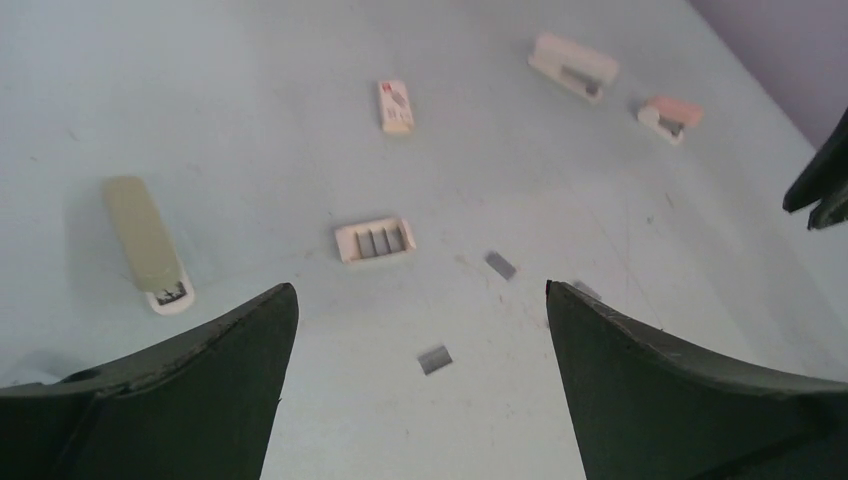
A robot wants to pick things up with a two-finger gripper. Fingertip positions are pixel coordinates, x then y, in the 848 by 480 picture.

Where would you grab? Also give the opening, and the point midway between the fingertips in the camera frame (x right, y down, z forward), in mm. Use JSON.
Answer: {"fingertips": [[635, 102], [692, 136]], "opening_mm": 84, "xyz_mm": [303, -156, 545]}

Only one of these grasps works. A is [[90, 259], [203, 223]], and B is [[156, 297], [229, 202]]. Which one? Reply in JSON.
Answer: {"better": "A", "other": "finger_hits_object"}

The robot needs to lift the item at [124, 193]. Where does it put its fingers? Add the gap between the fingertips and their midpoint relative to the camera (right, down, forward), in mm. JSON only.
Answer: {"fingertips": [[111, 252], [184, 226]], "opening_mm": 50, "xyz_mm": [-205, -2, 316]}

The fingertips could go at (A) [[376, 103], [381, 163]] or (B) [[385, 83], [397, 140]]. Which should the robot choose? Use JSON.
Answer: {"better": "B", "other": "finger_hits_object"}

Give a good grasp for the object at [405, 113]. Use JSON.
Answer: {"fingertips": [[369, 109], [415, 111]]}

